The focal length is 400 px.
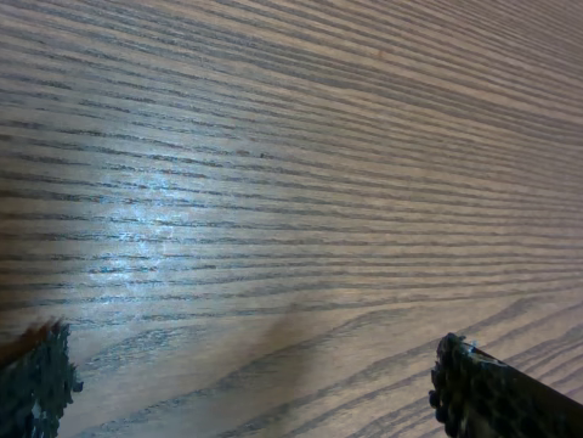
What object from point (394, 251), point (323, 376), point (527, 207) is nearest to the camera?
point (323, 376)

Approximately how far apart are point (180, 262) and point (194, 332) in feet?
0.070

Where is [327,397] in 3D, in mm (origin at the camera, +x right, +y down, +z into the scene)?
(12, 62, 138)

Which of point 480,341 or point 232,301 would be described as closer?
point 232,301

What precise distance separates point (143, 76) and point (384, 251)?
0.105 meters

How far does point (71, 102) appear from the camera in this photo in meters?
0.098

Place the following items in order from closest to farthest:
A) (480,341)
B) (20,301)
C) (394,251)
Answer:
1. (20,301)
2. (394,251)
3. (480,341)

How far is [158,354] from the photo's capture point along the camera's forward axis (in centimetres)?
10.8

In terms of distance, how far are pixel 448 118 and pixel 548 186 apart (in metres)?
0.084

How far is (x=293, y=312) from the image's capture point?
0.434ft

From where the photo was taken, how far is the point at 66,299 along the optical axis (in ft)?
0.314

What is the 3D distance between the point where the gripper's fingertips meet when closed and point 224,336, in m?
0.026

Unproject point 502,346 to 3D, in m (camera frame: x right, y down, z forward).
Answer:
(0.098, 0.060, 0.194)

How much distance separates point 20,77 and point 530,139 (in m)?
0.226

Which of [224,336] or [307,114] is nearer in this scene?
[224,336]

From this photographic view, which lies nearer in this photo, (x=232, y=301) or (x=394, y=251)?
(x=232, y=301)

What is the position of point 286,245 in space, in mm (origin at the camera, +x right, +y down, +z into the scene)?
(-2, 9, 132)

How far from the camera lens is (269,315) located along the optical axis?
0.127m

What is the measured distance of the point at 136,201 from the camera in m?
0.106

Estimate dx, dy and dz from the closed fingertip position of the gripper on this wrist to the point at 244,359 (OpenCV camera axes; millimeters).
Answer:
(-5, 10, 28)

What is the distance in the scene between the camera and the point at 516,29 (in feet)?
0.696

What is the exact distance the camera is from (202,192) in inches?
4.59

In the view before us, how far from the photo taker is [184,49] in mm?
115

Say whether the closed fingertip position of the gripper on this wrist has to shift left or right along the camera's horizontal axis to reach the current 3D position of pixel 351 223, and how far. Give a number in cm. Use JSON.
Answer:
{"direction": "right", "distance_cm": 3.1}

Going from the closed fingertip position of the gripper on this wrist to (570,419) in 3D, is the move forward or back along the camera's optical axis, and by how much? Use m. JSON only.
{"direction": "back", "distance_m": 0.032}

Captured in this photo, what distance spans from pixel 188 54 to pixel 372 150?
0.249ft

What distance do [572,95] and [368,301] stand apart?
189 mm
